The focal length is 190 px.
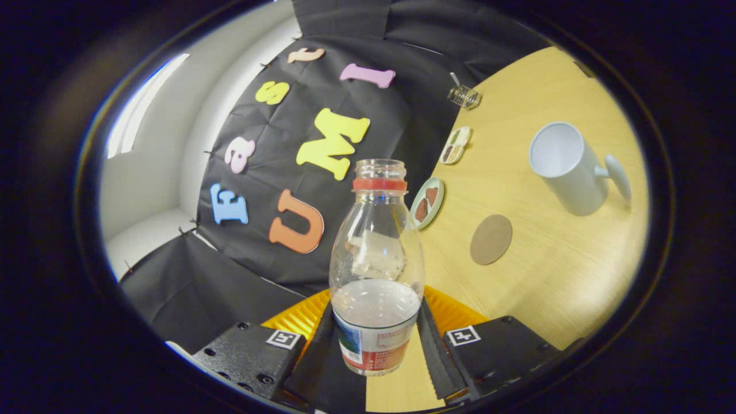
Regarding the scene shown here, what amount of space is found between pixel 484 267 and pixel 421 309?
0.234m

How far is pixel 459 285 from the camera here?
307 millimetres

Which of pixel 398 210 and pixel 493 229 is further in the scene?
pixel 493 229

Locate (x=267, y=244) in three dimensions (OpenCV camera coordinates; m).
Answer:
(-0.610, 0.201, 0.957)

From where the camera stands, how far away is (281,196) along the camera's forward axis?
90.2 cm

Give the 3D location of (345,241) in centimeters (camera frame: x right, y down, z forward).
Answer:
(-1.4, 1.6, 9.6)

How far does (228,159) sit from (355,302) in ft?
4.223

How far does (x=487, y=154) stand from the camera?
1.300 feet

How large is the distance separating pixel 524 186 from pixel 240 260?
4.452ft

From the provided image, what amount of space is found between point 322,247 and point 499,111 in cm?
99.4

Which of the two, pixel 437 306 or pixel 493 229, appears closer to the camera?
pixel 437 306

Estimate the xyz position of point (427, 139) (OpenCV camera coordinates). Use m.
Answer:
(0.249, -0.393, 0.777)

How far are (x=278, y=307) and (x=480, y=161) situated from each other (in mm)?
1113

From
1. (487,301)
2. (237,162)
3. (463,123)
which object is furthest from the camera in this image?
(237,162)

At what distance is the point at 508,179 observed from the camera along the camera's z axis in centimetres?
29.3

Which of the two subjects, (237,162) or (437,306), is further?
(237,162)

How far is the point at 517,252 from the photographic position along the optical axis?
211 millimetres

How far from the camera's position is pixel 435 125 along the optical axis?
0.760 meters

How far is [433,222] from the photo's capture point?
566 millimetres

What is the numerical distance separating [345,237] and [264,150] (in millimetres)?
1054

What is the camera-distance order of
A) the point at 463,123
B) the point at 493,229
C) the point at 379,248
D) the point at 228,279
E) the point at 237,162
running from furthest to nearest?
the point at 237,162
the point at 228,279
the point at 463,123
the point at 493,229
the point at 379,248

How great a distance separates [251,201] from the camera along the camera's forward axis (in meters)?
0.923

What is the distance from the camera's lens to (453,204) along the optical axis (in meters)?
0.488
